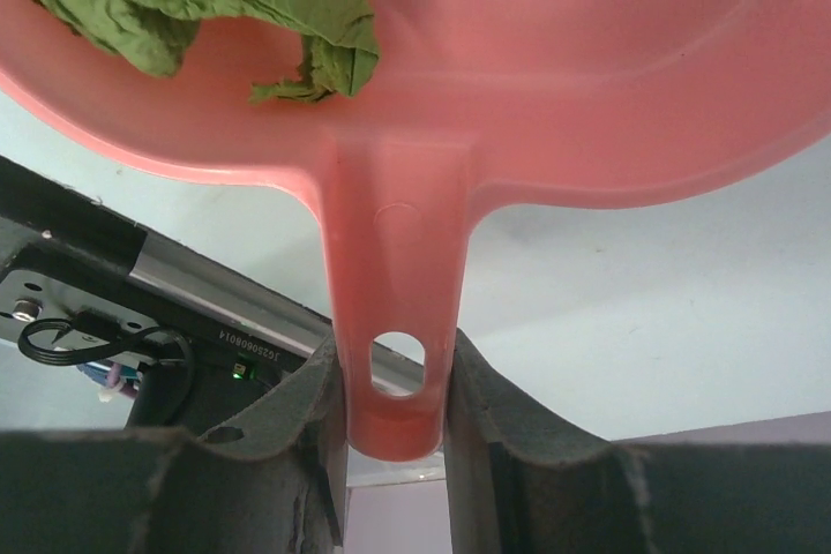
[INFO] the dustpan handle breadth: 2.6 cm
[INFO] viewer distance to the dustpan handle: 9.4 cm
